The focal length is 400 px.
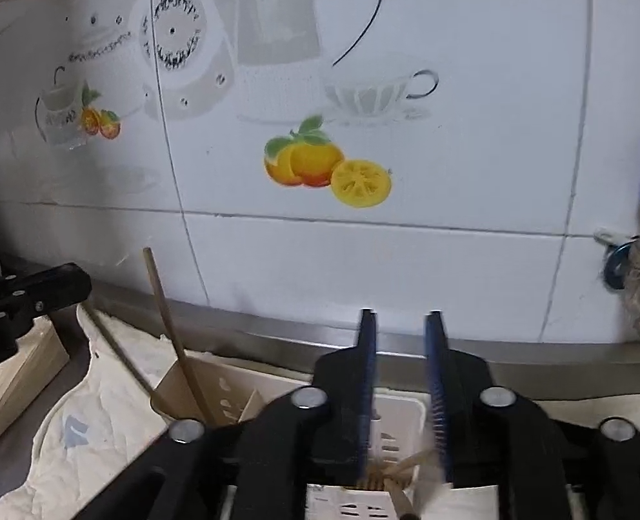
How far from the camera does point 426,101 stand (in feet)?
0.78

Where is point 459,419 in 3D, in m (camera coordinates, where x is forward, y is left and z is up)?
(0.069, -0.026, -0.032)

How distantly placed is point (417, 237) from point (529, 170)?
0.323ft

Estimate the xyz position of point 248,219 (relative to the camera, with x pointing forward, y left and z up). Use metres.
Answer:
(0.339, 0.063, 0.034)

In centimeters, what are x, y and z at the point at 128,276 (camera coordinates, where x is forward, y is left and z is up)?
(44.9, 23.7, -2.4)

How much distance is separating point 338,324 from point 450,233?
142 mm

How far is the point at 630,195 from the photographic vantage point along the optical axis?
0.22 metres

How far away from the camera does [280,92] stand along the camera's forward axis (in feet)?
0.88

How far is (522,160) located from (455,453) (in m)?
0.23

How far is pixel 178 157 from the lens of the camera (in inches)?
12.99

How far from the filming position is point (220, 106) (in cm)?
29.0

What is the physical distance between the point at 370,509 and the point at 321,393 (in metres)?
0.24

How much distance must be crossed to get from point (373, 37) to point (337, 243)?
0.16 meters

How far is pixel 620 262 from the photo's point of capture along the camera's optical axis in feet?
0.77

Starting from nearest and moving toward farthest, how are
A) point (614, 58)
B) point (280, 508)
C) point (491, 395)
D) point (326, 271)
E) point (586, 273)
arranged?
point (280, 508) → point (491, 395) → point (614, 58) → point (586, 273) → point (326, 271)

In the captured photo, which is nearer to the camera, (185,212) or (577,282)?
(577,282)

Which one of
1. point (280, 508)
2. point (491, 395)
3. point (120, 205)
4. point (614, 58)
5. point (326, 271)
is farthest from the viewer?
point (120, 205)

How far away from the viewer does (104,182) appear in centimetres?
38.2

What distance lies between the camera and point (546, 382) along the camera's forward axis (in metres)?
0.30

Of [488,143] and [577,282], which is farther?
[577,282]

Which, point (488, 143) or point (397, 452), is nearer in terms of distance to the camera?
point (488, 143)

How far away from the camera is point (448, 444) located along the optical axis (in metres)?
0.07

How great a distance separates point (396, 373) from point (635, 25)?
0.34 metres
